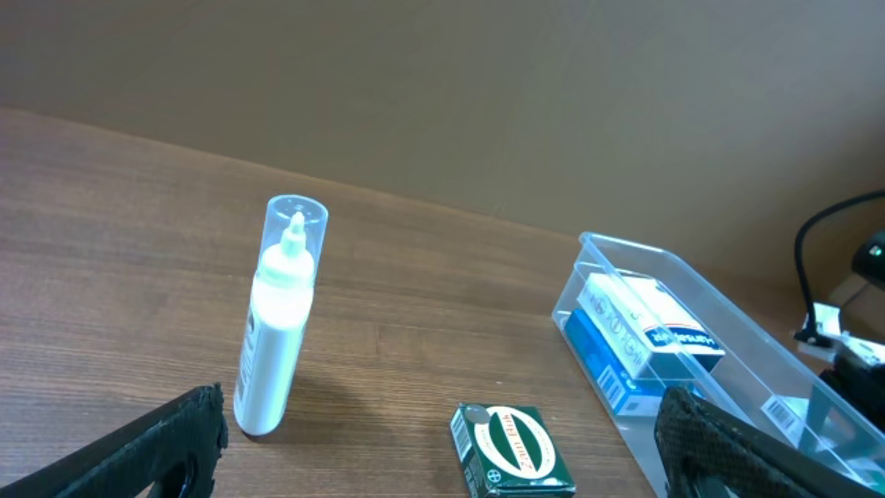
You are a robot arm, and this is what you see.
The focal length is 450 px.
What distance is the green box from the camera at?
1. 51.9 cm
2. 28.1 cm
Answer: 2
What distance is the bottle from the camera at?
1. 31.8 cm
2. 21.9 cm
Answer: 2
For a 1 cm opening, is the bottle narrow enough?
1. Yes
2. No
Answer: 2
